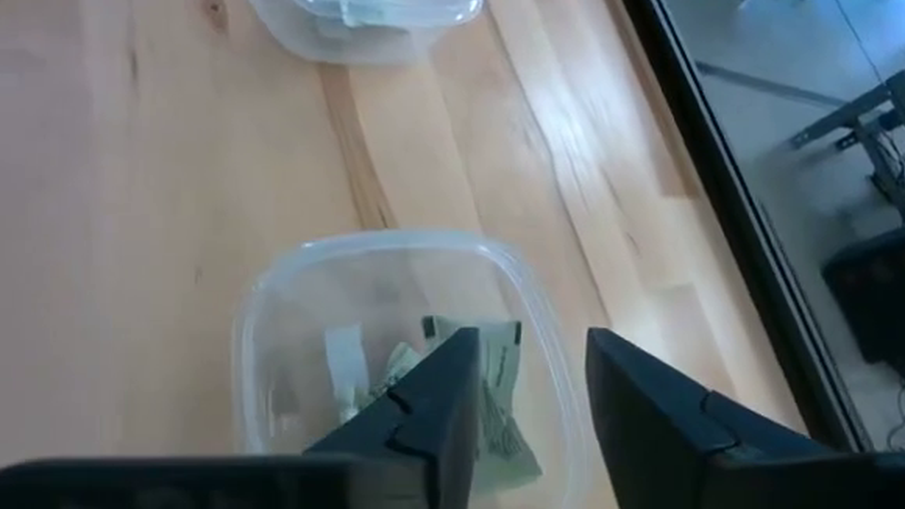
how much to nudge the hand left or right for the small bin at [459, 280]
2.1 centimeters to the left
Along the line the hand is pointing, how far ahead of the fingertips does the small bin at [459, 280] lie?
4.2 centimeters
